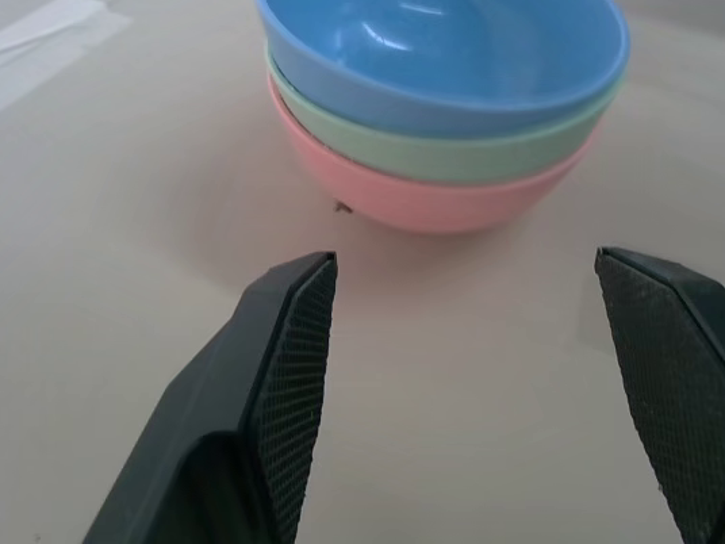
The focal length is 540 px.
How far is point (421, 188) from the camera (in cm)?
18.4
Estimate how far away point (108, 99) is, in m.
0.27
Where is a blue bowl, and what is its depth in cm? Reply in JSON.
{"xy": [414, 23], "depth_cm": 26.4}
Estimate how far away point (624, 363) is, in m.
0.09
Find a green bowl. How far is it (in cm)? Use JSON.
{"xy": [468, 161], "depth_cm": 17.3}
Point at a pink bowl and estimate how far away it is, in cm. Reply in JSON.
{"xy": [417, 206], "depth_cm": 19.3}
